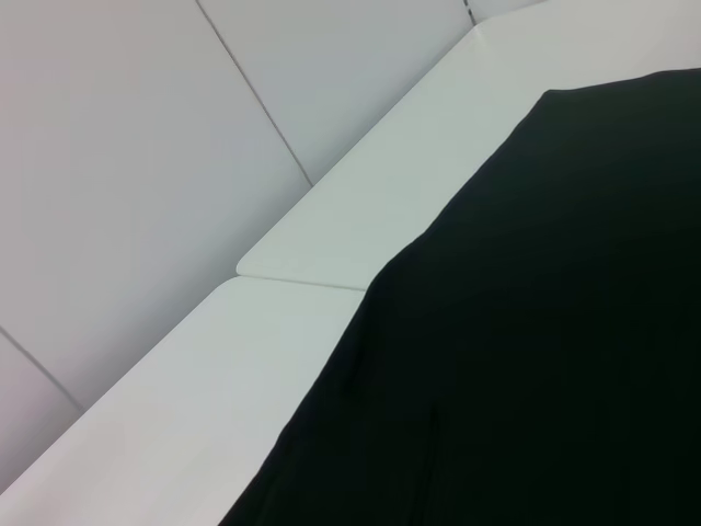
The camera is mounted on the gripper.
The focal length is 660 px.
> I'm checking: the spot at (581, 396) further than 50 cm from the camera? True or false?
false
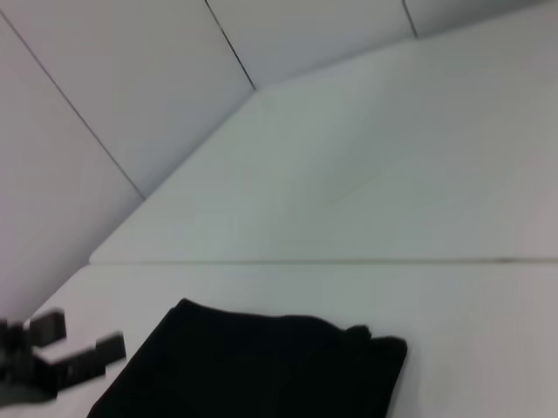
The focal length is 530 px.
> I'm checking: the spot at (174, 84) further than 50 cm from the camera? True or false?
true
